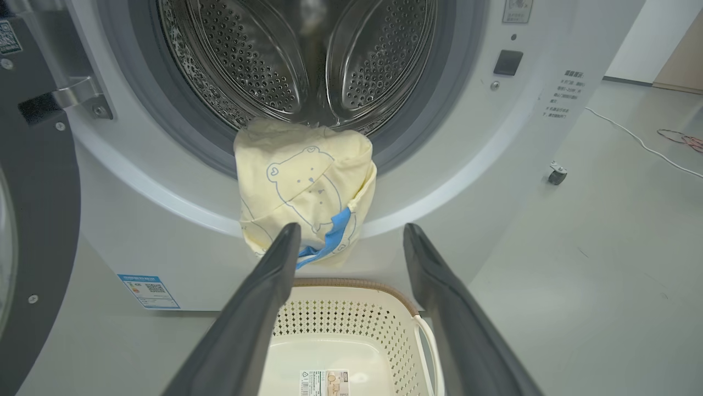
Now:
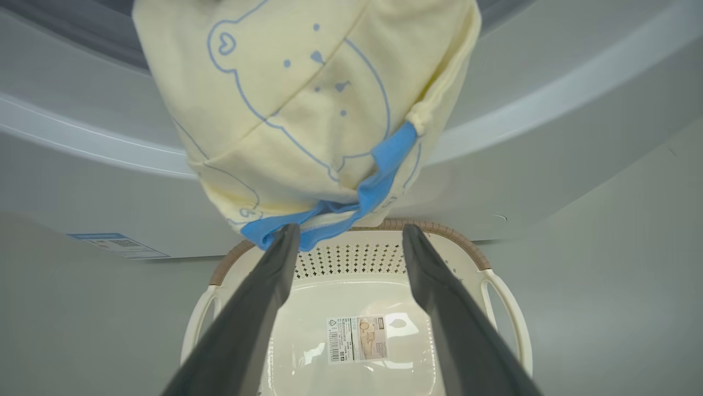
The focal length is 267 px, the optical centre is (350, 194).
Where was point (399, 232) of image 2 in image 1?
[358, 290]
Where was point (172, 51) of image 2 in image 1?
[251, 172]
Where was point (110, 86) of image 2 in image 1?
[211, 182]
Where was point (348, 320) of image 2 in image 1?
[318, 373]
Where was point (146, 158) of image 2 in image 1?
[210, 220]
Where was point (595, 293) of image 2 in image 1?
[525, 361]
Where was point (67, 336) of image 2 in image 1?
[73, 371]
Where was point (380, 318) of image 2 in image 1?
[345, 372]
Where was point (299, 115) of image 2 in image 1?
[301, 202]
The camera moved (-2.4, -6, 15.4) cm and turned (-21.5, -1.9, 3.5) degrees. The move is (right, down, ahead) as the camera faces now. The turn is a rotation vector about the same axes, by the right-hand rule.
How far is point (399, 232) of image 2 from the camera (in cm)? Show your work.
In image 1: (358, 290)
Lens distortion: small
Without the rotation = (358, 290) rotated by (21.5, 1.9, -3.5) degrees = (369, 185)
Parallax in y = 185 - 232 = -47 px
Pixels from centre = 185 - 194 = -9 px
Depth = (focal length * move down - pixels from centre * move ahead) / parallax = (267 * (-6) - (-9) * 15.4) / (-47) = (-1602 - (-138.6)) / (-47) = -1463.4 / (-47) = 31.1 cm
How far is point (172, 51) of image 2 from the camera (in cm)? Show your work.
In image 1: (251, 172)
Lens distortion: small
Without the rotation = (251, 172) rotated by (21.5, 1.9, -3.5) degrees = (247, 70)
Parallax in x = 247 - 172 = 75 px
Pixels from centre = 247 - 350 = -103 px
Depth = (focal length * move right - pixels from centre * move ahead) / parallax = (267 * (-2.4) - (-103) * 15.4) / 75 = (-640.8 - (-1586.2)) / 75 = 945.4 / 75 = 12.6 cm
